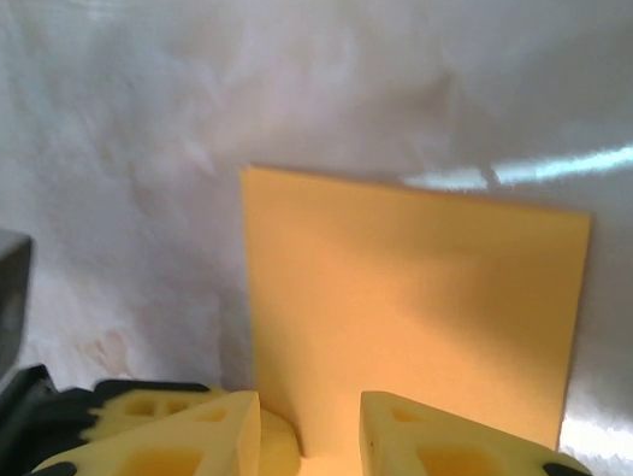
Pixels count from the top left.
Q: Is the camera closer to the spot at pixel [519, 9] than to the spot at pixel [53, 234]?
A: yes
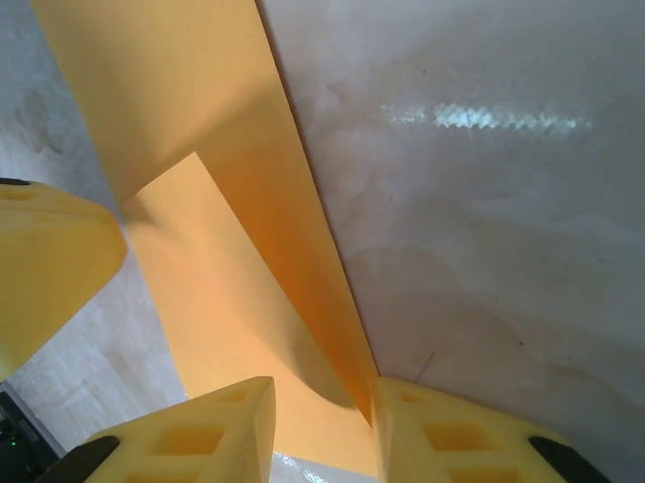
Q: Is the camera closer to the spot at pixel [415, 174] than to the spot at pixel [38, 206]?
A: yes
